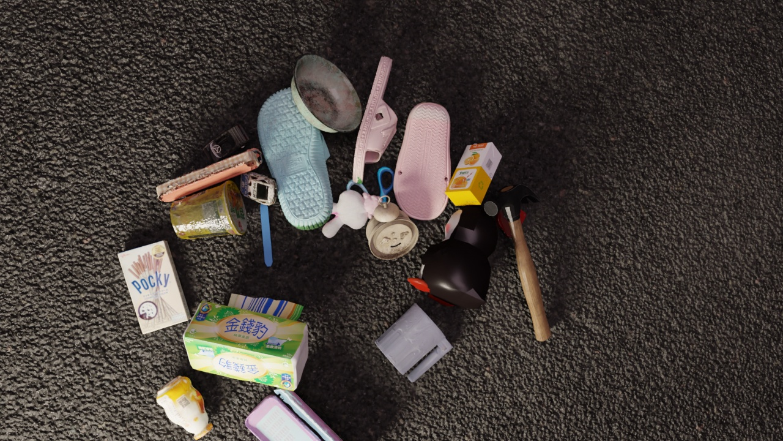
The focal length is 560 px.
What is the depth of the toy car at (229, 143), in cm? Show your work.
Opposite edges: (208, 156), (246, 132)
True span ≈ 8.0 cm
Span in pixels = √((246 − 208)² + (156 − 132)²) = 45 px
Distance from the camera = focal length × true span / span in pixels = 560 × 8.0 / 45 = 99.6 cm
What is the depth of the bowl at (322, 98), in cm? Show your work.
Opposite edges: (300, 57), (350, 131)
True span ≈ 16.0 cm
Span in pixels = √((350 − 300)² + (131 − 57)²) = 89 px
Distance from the camera = focal length × true span / span in pixels = 560 × 16.0 / 89 = 100.7 cm
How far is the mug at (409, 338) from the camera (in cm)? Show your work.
Opposite edges: (391, 363), (435, 324)
True span ≈ 10.9 cm
Span in pixels = √((435 − 391)² + (363 − 324)²) = 59 px
Distance from the camera = focal length × true span / span in pixels = 560 × 10.9 / 59 = 103.5 cm
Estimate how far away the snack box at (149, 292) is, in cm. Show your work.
Opposite edges: (141, 246), (167, 327)
True span ≈ 15.0 cm
Span in pixels = √((167 − 141)² + (327 − 246)²) = 85 px
Distance from the camera = focal length × true span / span in pixels = 560 × 15.0 / 85 = 98.8 cm
